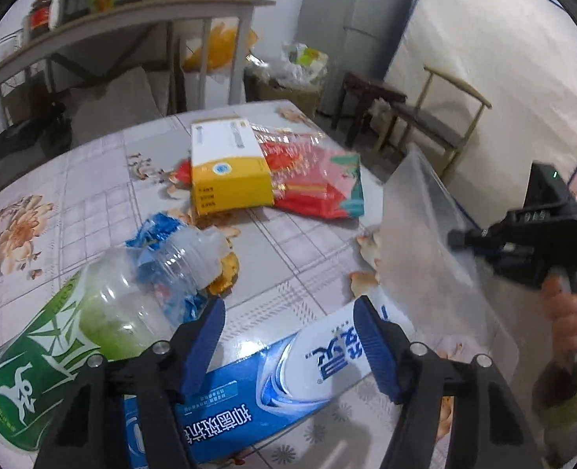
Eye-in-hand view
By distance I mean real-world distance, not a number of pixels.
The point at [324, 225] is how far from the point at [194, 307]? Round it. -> 6 inches
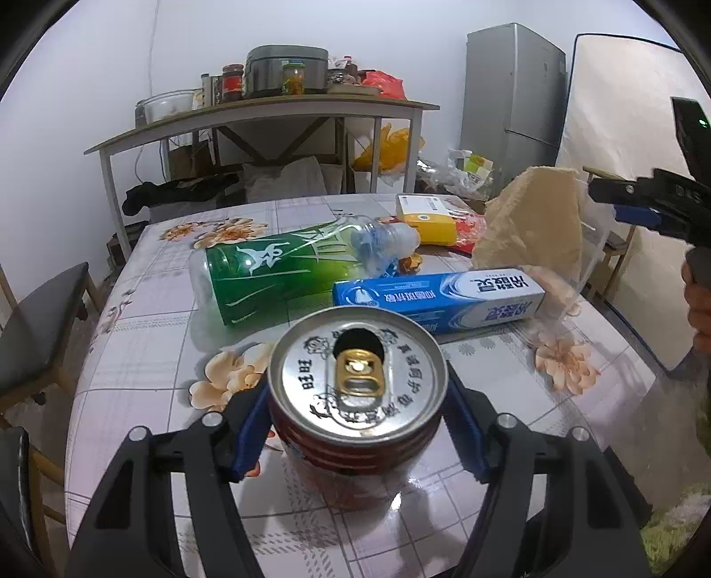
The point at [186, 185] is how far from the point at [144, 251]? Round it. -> 28 inches
